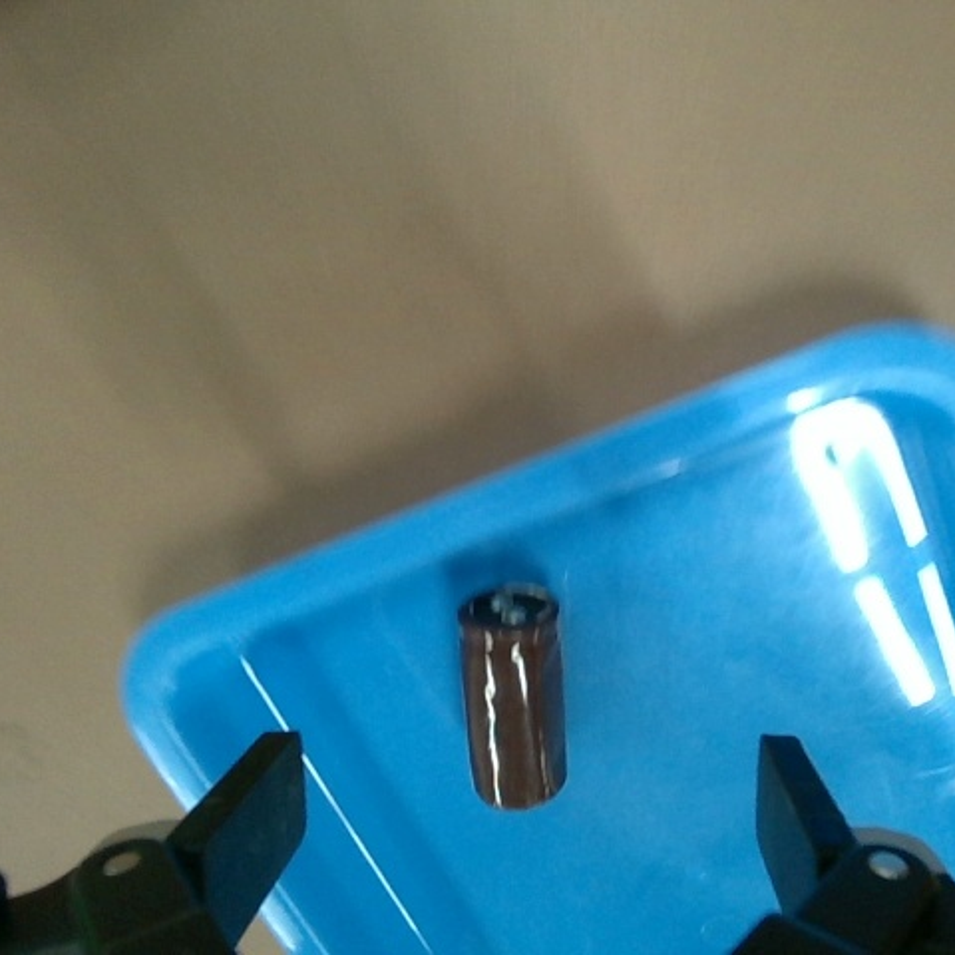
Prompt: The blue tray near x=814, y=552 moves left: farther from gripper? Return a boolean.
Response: False

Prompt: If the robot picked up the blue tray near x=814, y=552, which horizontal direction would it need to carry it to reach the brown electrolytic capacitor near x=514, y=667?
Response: Left.

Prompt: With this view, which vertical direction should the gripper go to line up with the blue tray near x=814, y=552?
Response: Up.

